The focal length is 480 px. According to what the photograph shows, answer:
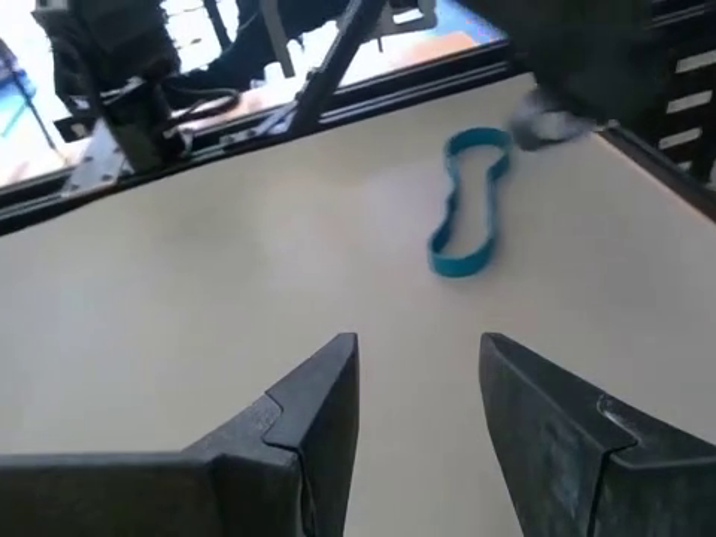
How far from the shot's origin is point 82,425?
0.884 feet

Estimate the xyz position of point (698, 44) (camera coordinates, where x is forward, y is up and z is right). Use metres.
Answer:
(0.453, 0.217, 0.330)

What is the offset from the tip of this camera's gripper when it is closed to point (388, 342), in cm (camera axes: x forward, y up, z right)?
(15.7, -2.1, 0.3)

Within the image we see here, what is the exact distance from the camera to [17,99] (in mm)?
3296

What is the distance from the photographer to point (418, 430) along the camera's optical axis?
0.224m

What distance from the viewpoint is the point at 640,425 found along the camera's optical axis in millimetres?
63

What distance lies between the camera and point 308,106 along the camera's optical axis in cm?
44.2

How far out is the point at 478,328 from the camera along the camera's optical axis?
0.852 ft

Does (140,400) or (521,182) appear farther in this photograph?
(521,182)

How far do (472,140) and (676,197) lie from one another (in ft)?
0.499

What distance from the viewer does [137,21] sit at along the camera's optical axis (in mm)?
379

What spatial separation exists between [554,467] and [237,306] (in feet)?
0.870

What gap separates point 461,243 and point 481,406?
0.117 meters

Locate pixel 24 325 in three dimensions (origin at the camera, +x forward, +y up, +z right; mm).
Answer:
(346, -41, -235)

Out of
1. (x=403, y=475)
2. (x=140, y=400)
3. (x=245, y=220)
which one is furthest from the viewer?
(x=245, y=220)

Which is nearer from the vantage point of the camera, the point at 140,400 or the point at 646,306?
the point at 646,306

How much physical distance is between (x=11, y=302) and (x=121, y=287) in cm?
9.2

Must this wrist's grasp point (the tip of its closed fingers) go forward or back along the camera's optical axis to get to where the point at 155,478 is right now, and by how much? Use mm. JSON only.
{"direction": "back", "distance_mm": 74}

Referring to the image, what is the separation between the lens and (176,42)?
454 mm

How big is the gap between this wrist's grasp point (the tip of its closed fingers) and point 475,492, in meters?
0.120

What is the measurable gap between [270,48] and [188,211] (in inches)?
6.97

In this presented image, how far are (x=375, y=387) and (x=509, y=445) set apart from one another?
0.539 feet

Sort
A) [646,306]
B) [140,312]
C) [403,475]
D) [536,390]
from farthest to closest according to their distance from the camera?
[140,312] → [646,306] → [403,475] → [536,390]

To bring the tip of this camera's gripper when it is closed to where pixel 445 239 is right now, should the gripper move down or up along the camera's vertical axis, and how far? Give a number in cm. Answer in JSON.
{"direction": "up", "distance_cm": 3.9}

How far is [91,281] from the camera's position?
1.206ft

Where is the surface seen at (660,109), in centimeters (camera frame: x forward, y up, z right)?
(48.8, 16.5, 31.4)

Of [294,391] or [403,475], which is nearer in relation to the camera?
[294,391]
